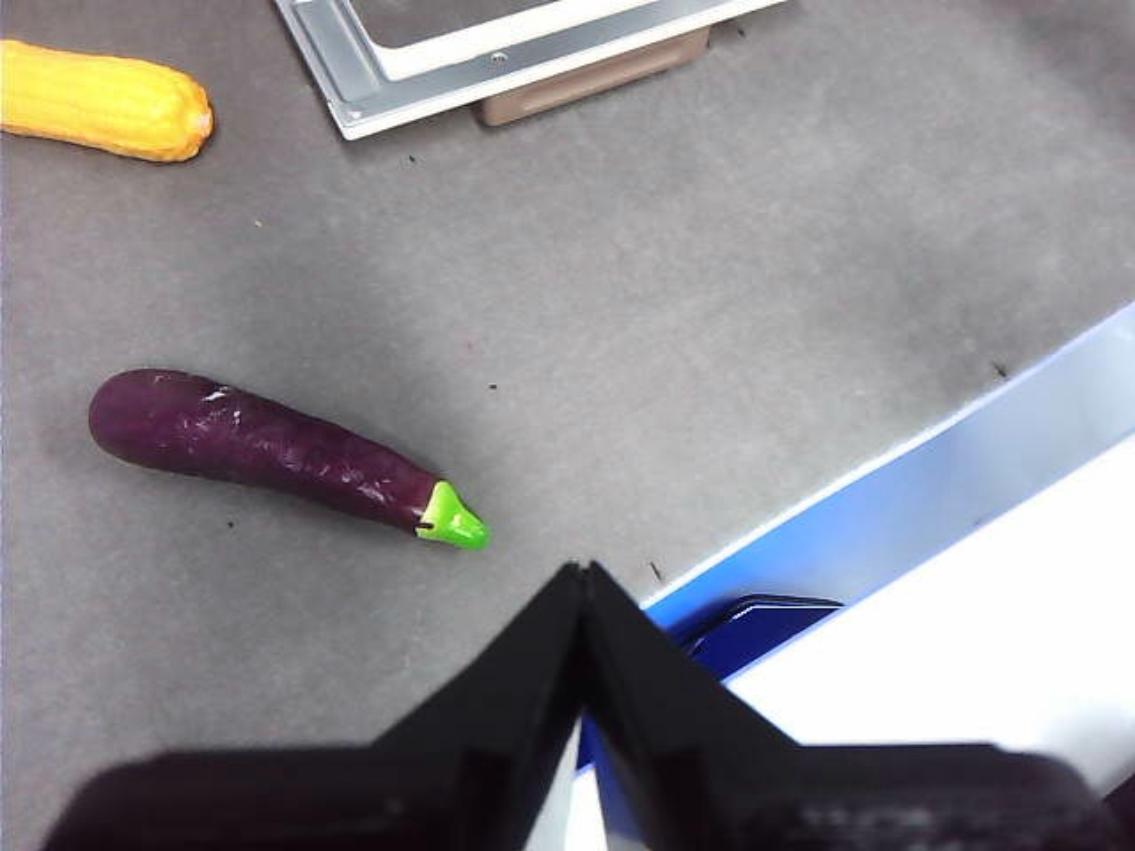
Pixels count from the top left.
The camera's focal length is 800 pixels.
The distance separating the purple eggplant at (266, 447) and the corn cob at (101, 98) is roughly 0.193 meters.
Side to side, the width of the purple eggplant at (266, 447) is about 0.033 meters.
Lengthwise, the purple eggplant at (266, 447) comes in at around 0.151 meters.
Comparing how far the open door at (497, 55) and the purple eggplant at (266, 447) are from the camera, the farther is the open door.
